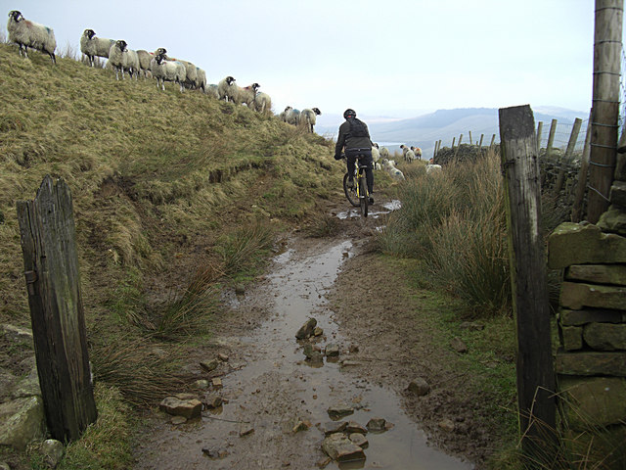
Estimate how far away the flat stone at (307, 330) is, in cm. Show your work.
Opposite edges: (316, 319), (297, 340)
Actual size ≈ 28.1 cm
Size in pixels = √((316 − 297)² + (340 − 319)²) = 28 px
Focal length ≈ 480 px
Distance = focal length × actual size ÷ size in pixels = 480 × 28.1 ÷ 28 = 481.7 cm
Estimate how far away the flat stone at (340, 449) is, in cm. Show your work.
Opposite edges: (330, 435), (361, 460)
Actual size ≈ 25.2 cm
Size in pixels = √((361 − 330)² + (460 − 435)²) = 40 px
Distance = focal length × actual size ÷ size in pixels = 480 × 25.2 ÷ 40 = 302.4 cm
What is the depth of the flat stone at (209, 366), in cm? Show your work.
Opposite edges: (200, 365), (218, 362)
Actual size ≈ 16.6 cm
Size in pixels = √((218 − 200)² + (365 − 362)²) = 18 px
Distance = focal length × actual size ÷ size in pixels = 480 × 16.6 ÷ 18 = 442.7 cm
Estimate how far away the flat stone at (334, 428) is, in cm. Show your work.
Opposite edges: (321, 430), (348, 423)
Actual size ≈ 19.2 cm
Size in pixels = √((348 − 321)² + (430 − 423)²) = 28 px
Distance = focal length × actual size ÷ size in pixels = 480 × 19.2 ÷ 28 = 329.1 cm
